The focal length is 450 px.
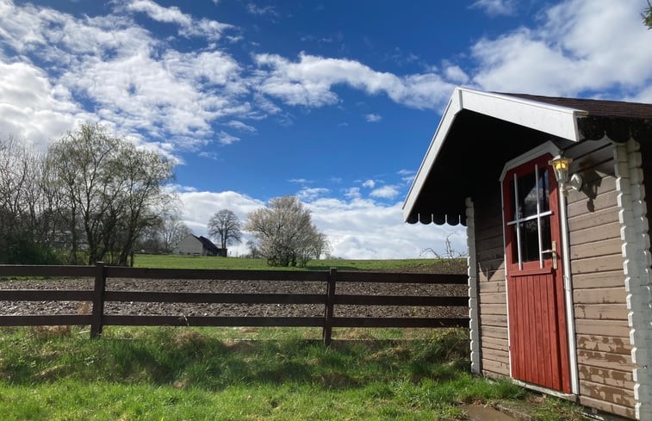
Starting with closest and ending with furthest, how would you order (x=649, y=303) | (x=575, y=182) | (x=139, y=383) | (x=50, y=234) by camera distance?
(x=649, y=303) < (x=575, y=182) < (x=139, y=383) < (x=50, y=234)

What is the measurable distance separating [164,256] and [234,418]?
154ft

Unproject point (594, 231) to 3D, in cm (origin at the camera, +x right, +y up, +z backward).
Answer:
(251, -19, -417)

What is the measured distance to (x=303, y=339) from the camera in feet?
21.7

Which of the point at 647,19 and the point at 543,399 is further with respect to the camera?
the point at 647,19

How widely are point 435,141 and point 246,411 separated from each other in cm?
394

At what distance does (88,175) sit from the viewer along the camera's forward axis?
93.7 feet

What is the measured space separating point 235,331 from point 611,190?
262 inches

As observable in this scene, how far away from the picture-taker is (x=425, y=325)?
679 cm

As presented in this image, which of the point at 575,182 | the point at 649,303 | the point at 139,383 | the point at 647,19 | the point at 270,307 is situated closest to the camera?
the point at 649,303

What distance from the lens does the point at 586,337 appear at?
4219 millimetres

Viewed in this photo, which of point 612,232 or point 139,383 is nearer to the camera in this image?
point 612,232

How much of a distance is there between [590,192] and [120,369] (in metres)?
5.71

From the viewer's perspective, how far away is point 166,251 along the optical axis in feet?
185

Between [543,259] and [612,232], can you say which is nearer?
[612,232]

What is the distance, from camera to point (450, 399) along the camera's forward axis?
4.96 m

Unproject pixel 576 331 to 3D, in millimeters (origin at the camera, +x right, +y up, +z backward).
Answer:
(2431, -1178, -4328)

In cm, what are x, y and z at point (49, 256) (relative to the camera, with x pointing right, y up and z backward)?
(-1478, -244, -2386)

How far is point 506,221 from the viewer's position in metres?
5.65

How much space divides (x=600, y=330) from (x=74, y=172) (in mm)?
30359

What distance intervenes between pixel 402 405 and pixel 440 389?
23.9 inches

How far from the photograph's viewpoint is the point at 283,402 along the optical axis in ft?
15.4

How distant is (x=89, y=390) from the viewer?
4.92 m
